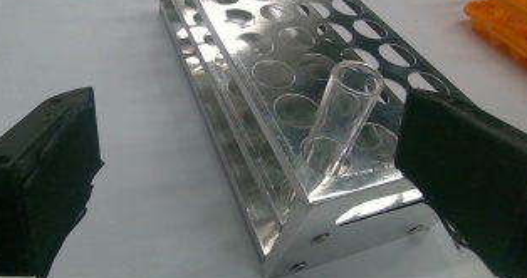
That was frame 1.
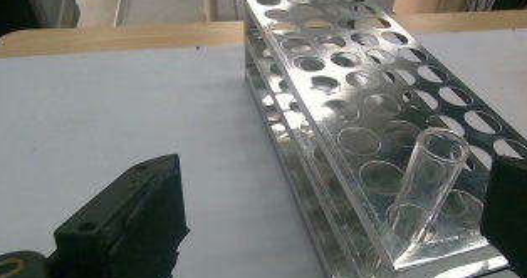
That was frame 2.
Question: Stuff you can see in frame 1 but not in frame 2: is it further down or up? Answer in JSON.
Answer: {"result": "down"}

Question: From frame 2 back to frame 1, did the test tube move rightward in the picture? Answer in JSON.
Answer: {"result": "no"}

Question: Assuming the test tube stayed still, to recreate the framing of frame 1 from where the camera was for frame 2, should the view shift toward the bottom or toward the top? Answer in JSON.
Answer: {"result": "toward the bottom"}

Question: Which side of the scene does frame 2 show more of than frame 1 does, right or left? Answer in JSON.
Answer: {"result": "left"}

